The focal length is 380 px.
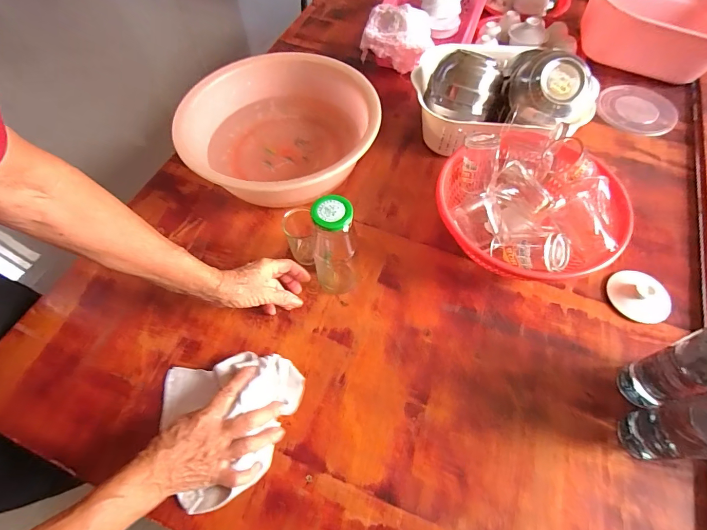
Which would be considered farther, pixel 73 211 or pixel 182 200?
pixel 182 200

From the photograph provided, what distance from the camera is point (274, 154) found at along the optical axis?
0.697m

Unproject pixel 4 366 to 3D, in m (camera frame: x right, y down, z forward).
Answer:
(-0.481, 0.140, 0.521)

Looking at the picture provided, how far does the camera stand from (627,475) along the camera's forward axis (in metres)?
0.440

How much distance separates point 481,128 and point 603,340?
36.6 cm

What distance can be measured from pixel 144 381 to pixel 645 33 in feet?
3.429

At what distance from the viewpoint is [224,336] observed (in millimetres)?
540

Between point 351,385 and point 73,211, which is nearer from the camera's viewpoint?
point 73,211

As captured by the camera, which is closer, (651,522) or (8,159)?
(8,159)

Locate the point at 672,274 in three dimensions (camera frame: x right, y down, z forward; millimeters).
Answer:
(477, 14, 567)

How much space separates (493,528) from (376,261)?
1.193 feet

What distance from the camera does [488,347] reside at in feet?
1.721

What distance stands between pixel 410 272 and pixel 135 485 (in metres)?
0.420

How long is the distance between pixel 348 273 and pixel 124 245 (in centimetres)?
29.8

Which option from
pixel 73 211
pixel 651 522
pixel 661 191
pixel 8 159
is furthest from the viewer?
pixel 661 191

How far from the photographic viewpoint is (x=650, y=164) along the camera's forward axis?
0.690m

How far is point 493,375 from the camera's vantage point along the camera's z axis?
1.660 ft

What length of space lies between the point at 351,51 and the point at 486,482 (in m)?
0.893

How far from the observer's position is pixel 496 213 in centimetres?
58.2

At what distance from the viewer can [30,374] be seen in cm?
51.9

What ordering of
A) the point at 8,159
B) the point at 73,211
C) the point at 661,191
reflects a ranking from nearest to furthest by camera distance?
the point at 8,159 → the point at 73,211 → the point at 661,191

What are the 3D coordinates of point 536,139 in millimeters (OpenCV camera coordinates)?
(279, -192, 578)

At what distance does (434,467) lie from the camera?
1.470 ft
